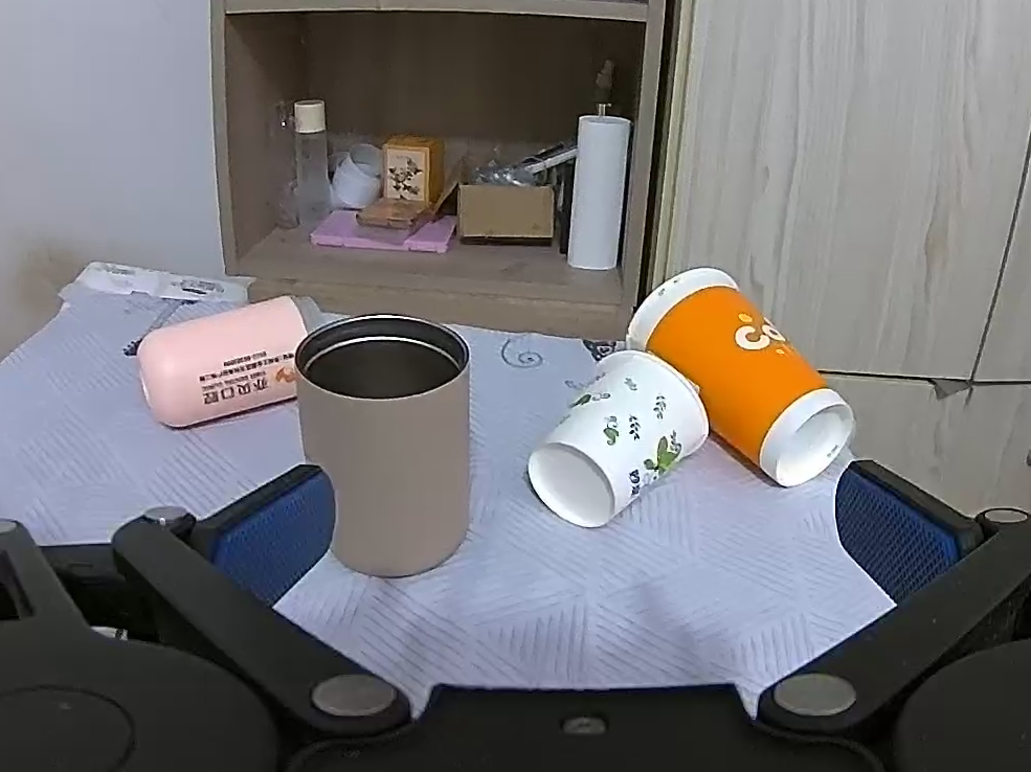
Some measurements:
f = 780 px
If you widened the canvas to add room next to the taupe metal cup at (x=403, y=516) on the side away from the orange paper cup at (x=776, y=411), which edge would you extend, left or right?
left

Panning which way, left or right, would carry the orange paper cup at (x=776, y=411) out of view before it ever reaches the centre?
left

